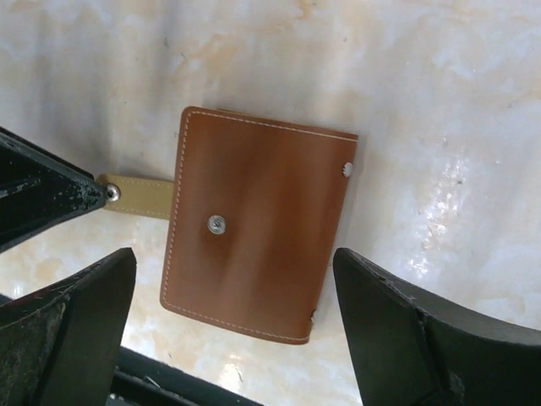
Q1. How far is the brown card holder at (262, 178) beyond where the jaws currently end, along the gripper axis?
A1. 36mm

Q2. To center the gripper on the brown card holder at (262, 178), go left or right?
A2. Right

